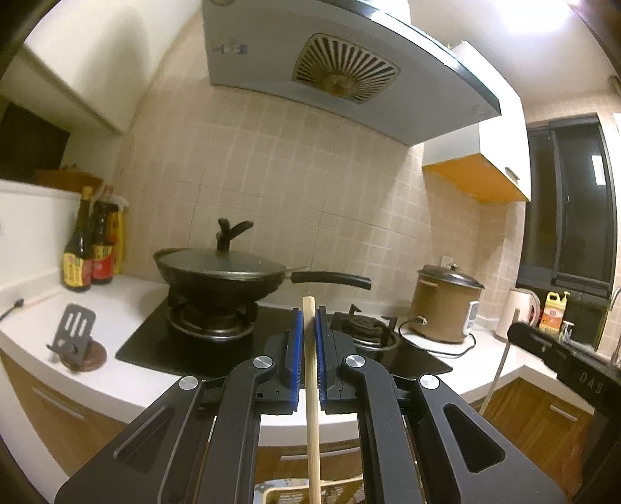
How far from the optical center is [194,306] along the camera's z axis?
0.496 meters

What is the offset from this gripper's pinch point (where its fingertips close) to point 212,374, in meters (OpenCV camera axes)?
(-0.160, 0.157, 0.202)

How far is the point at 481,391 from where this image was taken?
410mm

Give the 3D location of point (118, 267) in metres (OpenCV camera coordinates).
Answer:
(-0.675, 0.039, 0.643)

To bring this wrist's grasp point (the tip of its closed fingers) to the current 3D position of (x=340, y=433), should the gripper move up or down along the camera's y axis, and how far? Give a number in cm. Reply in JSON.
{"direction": "down", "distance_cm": 23.5}

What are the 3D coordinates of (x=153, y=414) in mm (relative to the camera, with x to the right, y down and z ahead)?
(-47, 47, 48)

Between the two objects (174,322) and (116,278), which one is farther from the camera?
(116,278)

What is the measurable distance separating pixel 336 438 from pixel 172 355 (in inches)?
12.02

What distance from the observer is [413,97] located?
60.8 cm

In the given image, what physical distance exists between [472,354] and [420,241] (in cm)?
57.1

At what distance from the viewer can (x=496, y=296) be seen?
0.988 meters

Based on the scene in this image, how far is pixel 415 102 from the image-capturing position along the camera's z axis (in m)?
0.632

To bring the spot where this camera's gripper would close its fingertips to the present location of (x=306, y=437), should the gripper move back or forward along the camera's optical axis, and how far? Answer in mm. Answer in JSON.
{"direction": "forward", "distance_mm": 141}

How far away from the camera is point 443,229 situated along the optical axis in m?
1.052

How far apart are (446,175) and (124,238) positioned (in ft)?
4.603

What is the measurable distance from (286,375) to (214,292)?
393 millimetres

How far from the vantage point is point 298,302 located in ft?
2.875

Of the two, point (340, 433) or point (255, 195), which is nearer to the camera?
point (340, 433)

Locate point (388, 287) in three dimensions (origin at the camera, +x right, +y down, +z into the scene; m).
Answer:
(0.340, 0.132, 0.993)

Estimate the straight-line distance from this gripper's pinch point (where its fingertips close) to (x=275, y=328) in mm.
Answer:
495

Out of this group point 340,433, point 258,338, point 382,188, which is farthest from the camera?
point 382,188

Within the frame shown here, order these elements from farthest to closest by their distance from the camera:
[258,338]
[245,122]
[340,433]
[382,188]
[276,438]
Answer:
[382,188], [245,122], [258,338], [340,433], [276,438]

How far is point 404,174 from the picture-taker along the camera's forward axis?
3.126ft

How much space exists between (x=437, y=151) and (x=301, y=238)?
28.61 inches

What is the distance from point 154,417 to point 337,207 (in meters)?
0.879

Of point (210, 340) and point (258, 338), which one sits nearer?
point (210, 340)

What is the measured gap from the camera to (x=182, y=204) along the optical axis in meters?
0.722
